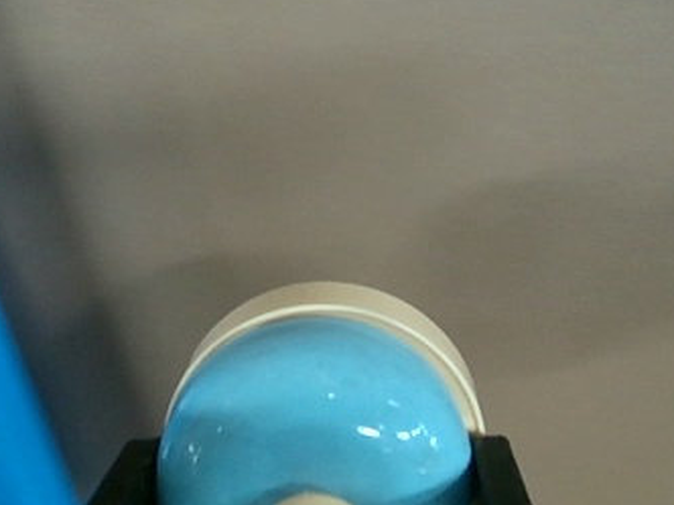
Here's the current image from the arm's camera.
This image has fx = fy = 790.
Query: Given the point at (183,102) and the pale blue bell seen at (317,477), return the one farther from the camera.
Result: The point at (183,102).
Query: Compute the depth of the point at (459,274) in camera coordinates. I need it in cm.
Result: 24.4 cm.
Query: Estimate depth: the point at (390,382). I need it in cm.
Result: 13.4 cm.
Query: Depth estimate for the point at (480,384), please. I need it in cm.
Result: 25.6 cm.
Query: I want to know how far the point at (173,477) is from the camera. I need it in cm.
Result: 13.9 cm.
Query: is the point at (553,31) further away than 30 cm from cam
Reply YES or NO.
Result: NO.
